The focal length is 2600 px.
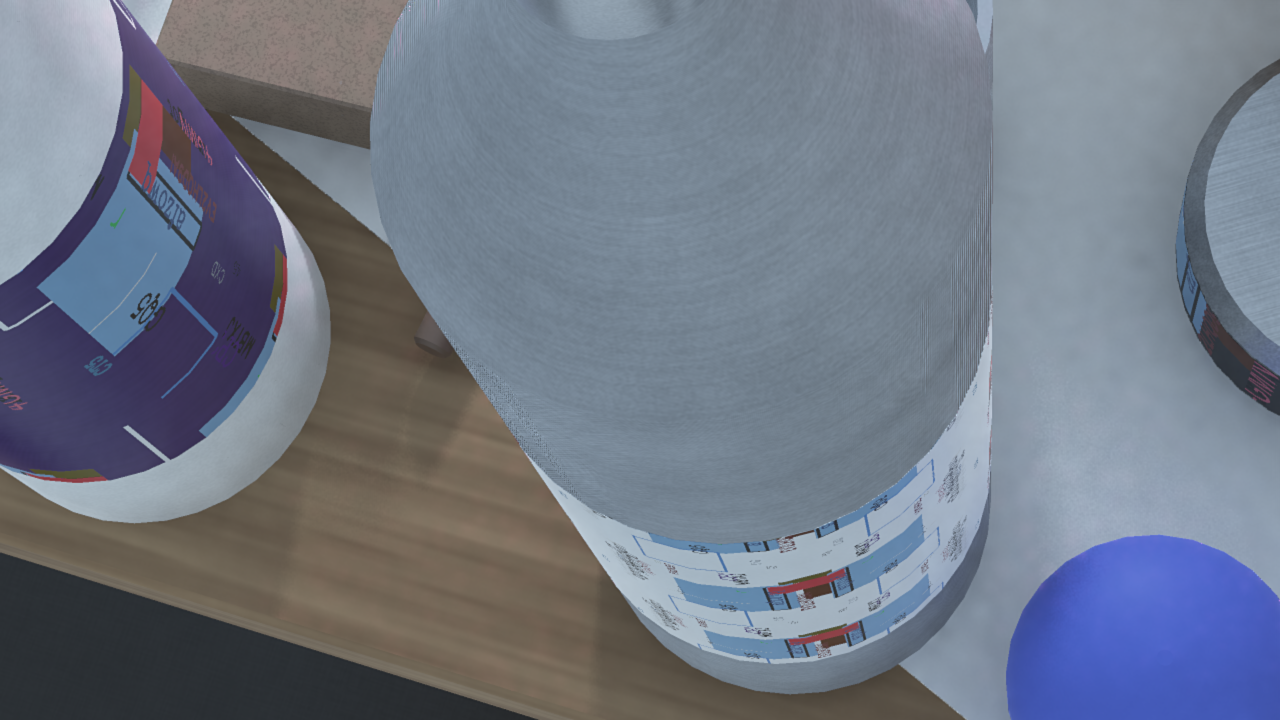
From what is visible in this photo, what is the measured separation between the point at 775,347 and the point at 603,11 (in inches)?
2.64

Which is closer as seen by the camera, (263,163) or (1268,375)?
(1268,375)

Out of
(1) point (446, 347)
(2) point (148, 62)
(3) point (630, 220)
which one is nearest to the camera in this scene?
(3) point (630, 220)

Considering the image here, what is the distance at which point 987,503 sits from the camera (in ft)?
1.796

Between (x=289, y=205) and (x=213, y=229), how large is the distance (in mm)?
103

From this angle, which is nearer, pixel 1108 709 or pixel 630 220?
pixel 630 220

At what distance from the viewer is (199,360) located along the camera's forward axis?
21.18 inches

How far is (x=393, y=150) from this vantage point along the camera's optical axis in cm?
35.8

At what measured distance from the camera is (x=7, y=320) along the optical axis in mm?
470

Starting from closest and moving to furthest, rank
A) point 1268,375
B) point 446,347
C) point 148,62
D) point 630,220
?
point 630,220
point 148,62
point 1268,375
point 446,347

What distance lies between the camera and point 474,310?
352mm

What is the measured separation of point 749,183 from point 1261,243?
0.843ft

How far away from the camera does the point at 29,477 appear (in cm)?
57.3

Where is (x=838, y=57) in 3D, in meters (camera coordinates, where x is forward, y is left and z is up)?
(0.326, -0.025, 0.038)

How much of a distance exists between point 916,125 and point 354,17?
0.283 m

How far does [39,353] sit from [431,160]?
169 millimetres

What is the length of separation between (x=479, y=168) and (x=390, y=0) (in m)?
0.276

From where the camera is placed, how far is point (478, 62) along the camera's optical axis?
325 mm

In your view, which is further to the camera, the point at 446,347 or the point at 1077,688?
the point at 446,347

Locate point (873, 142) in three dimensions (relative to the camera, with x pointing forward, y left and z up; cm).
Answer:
(33.5, -3.0, 2.8)

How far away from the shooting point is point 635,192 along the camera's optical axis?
32.2 cm

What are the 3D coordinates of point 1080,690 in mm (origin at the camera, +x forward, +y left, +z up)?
(510, -87, -65)

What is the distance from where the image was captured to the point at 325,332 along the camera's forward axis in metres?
0.608
